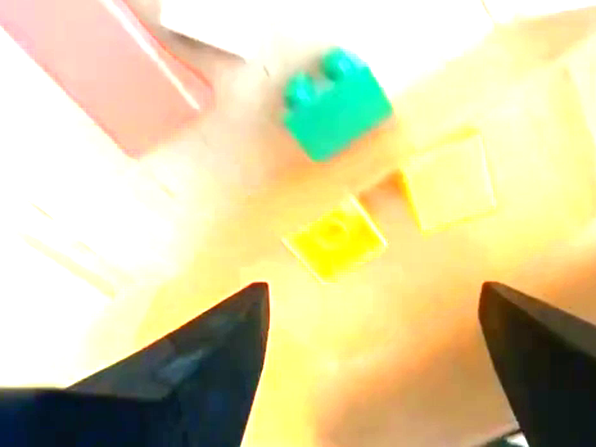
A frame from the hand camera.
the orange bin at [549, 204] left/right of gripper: Right.
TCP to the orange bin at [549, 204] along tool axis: 0.095 metres.
